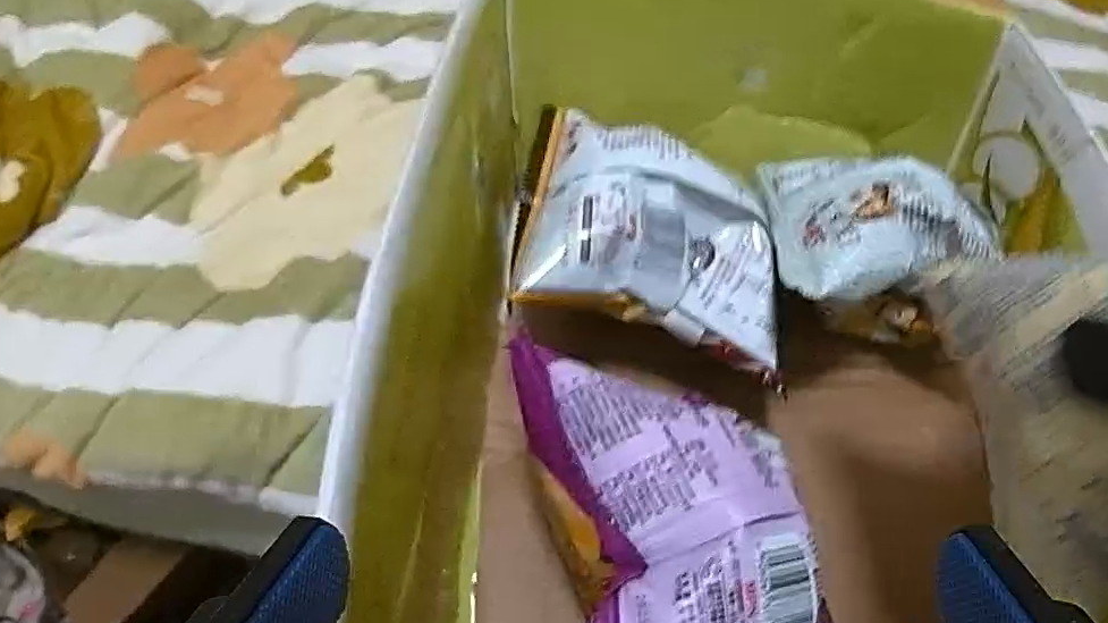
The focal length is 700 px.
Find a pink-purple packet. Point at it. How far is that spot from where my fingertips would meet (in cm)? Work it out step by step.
Where the fingertips would meet: pixel (640, 521), depth ≈ 13.1 cm
Pink-purple packet: pixel (711, 614), depth ≈ 18.0 cm
Ahead = object depth − fingertip depth = 18.0 − 13.1 = 4.9 cm
Right of the fingertips ≈ 1.9 cm
Down from the fingertips ≈ 4.0 cm
Straight-line distance = √(ahead² + right² + down²) = √(4.9² + 1.9² + 4.0²) = 6.6 cm
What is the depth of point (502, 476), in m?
0.28
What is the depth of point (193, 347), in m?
0.49
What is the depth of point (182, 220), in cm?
55.2
